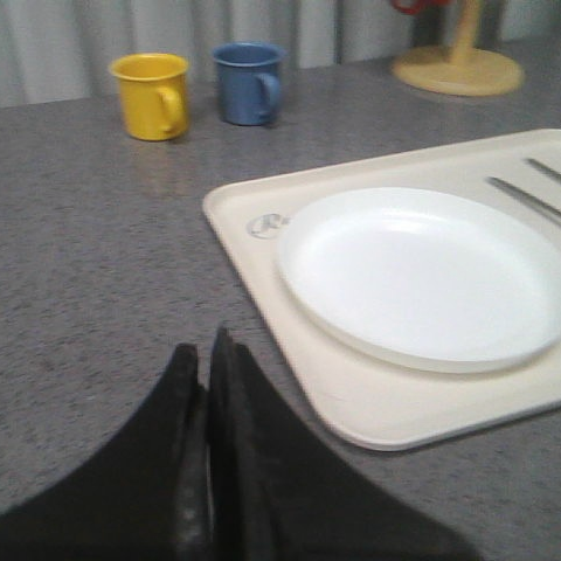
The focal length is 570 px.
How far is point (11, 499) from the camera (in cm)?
27.1
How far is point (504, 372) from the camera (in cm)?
32.2
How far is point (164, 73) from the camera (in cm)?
60.2
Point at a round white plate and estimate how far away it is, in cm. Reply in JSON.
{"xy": [430, 281], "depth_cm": 38.7}
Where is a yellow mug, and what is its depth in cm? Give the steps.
Pixel: (142, 69)
Edge pixels: (120, 96), (186, 96)
Size in pixels = 186 - 120 = 66 px
True size ≈ 6.4 cm
Distance from the camera = focal length × true size / size in pixels = 570 × 6.4 / 66 = 55.3 cm
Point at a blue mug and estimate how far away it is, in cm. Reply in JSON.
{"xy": [246, 64], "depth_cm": 56.9}
